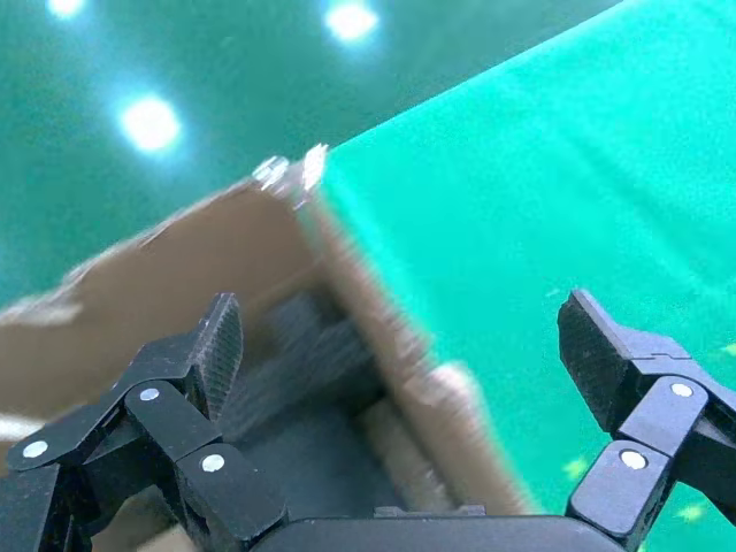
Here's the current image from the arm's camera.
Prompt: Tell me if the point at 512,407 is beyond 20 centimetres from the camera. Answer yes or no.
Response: yes

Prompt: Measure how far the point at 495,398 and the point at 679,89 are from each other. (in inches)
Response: 15.3 inches

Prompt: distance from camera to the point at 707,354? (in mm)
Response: 451 millimetres

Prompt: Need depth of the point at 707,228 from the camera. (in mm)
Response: 485 millimetres

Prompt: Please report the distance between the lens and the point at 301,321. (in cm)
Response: 41.6 centimetres

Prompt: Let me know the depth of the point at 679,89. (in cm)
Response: 53.3 centimetres

